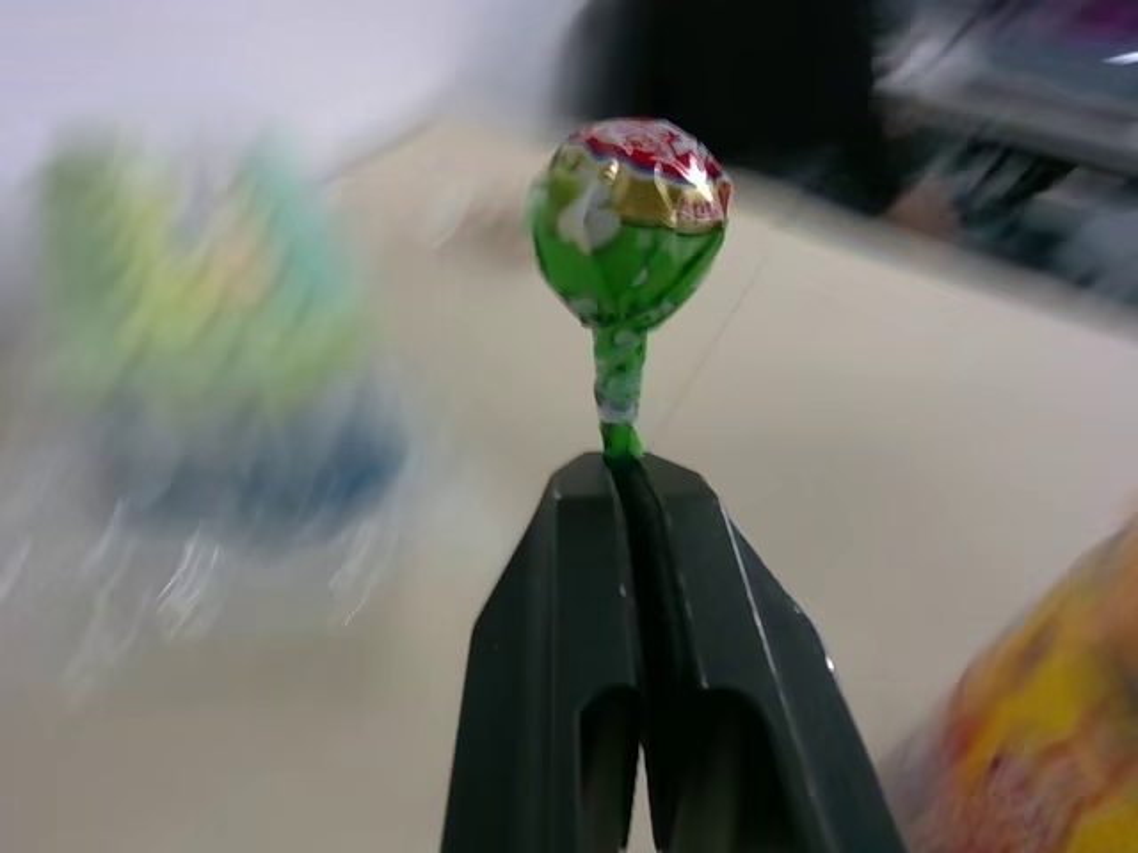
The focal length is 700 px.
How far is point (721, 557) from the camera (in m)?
0.068
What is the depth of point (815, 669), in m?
0.060
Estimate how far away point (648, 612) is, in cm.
6.8
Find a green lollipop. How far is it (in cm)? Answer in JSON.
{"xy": [630, 196], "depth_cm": 8.6}
